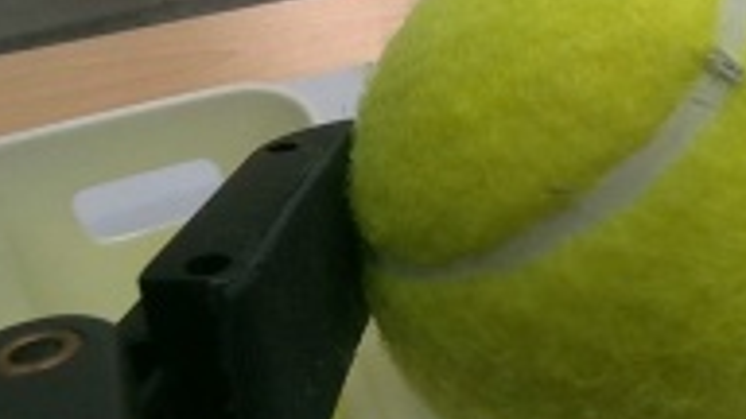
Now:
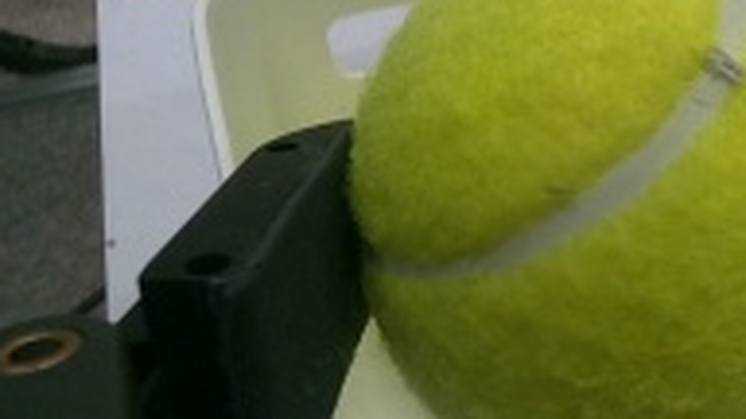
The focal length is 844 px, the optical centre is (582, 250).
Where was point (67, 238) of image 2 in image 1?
out of view
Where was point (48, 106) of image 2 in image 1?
out of view
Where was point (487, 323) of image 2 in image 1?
on the gripper
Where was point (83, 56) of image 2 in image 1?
out of view
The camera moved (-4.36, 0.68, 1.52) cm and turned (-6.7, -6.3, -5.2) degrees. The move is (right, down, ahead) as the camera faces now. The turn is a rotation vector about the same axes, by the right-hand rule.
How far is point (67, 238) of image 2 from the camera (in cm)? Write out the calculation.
In image 1: out of view, so can't triangulate
Estimated depth: about 107.5 cm
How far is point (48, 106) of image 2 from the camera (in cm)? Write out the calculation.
In image 1: out of view, so can't triangulate
Estimated depth: about 119.8 cm
